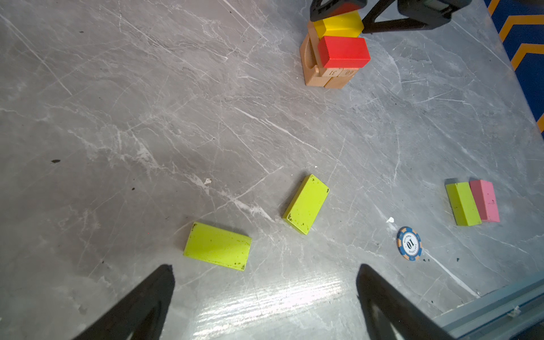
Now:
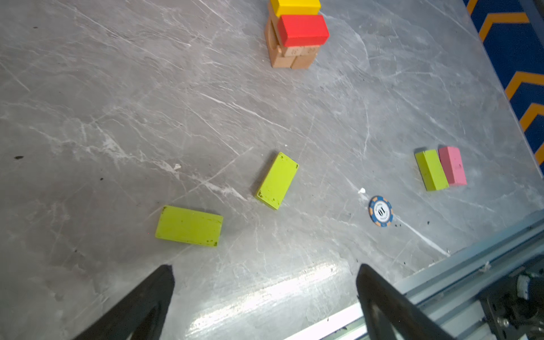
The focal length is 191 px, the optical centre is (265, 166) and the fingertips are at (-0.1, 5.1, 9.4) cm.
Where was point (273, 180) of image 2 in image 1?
[303, 203]
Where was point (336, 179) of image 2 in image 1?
[365, 206]
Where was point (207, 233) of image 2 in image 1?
[235, 255]
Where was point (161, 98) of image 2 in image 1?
[196, 109]
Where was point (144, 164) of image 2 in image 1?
[176, 177]
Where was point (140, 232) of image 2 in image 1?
[167, 247]
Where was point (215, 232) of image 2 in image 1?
[243, 255]
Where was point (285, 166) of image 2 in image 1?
[316, 189]
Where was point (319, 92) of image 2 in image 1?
[351, 114]
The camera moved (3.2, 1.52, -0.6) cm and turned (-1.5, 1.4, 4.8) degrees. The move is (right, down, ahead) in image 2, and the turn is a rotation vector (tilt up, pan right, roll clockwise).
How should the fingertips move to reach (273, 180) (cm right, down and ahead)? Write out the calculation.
In image 1: (303, 203)
Lens distortion: small
With the camera's turn undone = (303, 203) rotated by (1.5, -1.4, -4.8) degrees = (301, 195)
Disparity in x = 301 - 273 = 28 px
Pixels from centre = 301 - 265 = 36 px
Depth = (focal length × move right - pixels from centre × move ahead) / disparity = (191 × 3.2 - 36 × (-0.6)) / 28 = (611.2 - (-21.6)) / 28 = 632.8 / 28 = 22.6 cm
Right of the camera ≈ 1.0 cm
Down from the camera ≈ 1.5 cm
From the fingertips = (right, down, depth) - fingertips = (1.0, 1.5, 22.6) - (-0.1, 5.1, 9.4) = (1.1, -3.6, 13.2) cm
Between the fingers? no
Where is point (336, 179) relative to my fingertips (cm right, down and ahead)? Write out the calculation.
In image 1: (365, 206)
Lens distortion: small
With the camera's turn undone = (365, 206) rotated by (1.5, -1.4, -4.8) degrees = (361, 192)
Disparity in x = 361 - 336 = 25 px
Pixels from centre = 361 - 265 = 96 px
Depth = (focal length × move right - pixels from centre × move ahead) / disparity = (191 × 3.2 - 96 × (-0.6)) / 25 = (611.2 - (-57.6)) / 25 = 668.8 / 25 = 26.8 cm
Right of the camera = (x - centre x) × depth / focal length = (336 - 265) × 26.8 / 191 = 10.0 cm
Down from the camera = (y - centre y) × depth / focal length = (179 - 166) × 26.8 / 191 = 1.8 cm
From the fingertips = (right, down, depth) - fingertips = (10.0, 1.8, 26.8) - (-0.1, 5.1, 9.4) = (10.1, -3.3, 17.4) cm
Between the fingers? no
